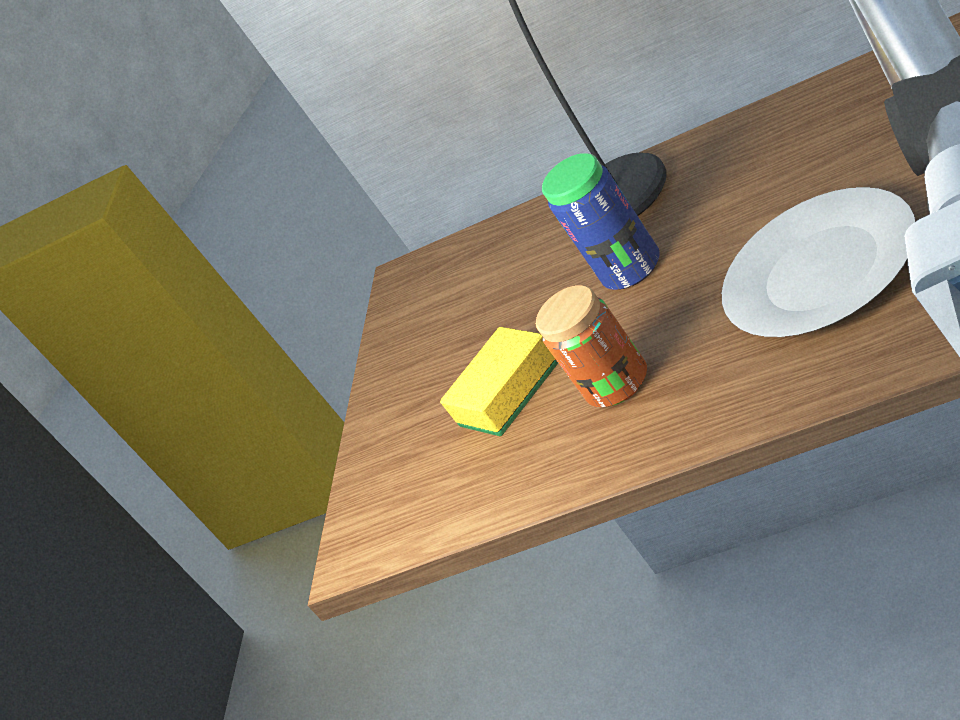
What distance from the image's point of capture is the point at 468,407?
6.082 ft

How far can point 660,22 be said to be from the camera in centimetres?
213.0

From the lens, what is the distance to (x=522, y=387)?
1.867 m

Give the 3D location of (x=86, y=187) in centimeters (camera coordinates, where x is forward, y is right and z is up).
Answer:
(305.0, -65.5, 28.7)

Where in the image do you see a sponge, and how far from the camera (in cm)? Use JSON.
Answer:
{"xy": [499, 381], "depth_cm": 185.6}

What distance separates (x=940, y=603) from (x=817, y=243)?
2.645ft

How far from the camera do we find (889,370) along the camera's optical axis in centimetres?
161.6

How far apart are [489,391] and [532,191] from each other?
51.5 centimetres

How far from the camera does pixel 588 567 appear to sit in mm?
2839

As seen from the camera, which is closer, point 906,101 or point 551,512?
point 906,101

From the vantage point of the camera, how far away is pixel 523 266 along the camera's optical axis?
2064mm

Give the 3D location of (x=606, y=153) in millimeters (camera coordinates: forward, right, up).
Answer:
(2256, 156, 254)

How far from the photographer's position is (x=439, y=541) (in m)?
1.792

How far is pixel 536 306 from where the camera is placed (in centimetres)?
199.2

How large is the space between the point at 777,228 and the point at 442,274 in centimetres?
46.6

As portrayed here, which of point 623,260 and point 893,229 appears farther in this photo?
point 623,260

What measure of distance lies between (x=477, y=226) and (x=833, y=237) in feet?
1.732

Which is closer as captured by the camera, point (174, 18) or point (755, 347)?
point (755, 347)
